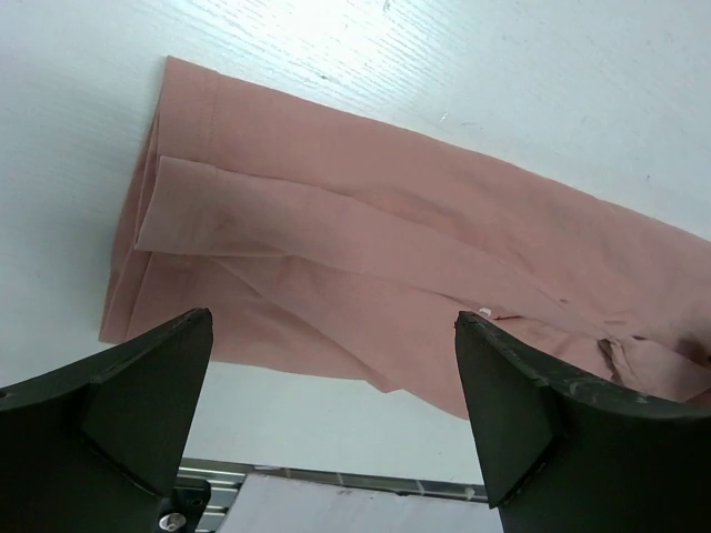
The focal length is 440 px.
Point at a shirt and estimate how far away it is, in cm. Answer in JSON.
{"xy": [367, 255], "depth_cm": 29.2}
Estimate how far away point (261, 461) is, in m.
0.362
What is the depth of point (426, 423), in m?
0.400
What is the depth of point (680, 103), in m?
0.326
